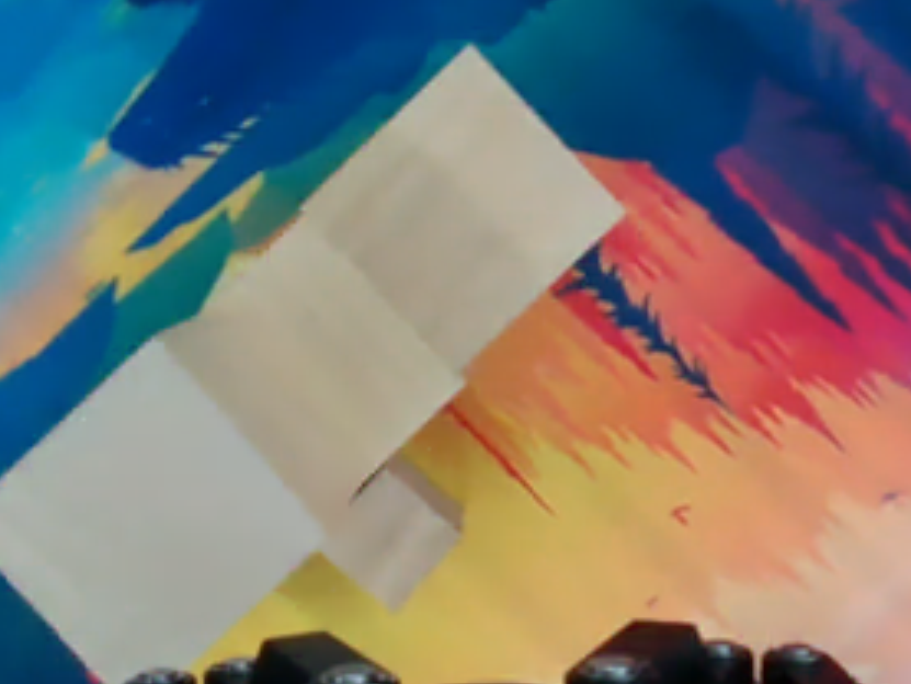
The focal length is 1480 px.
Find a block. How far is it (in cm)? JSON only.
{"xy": [462, 212], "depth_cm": 40.6}
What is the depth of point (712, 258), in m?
0.469
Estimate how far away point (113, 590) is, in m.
0.343
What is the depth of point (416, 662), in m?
0.470
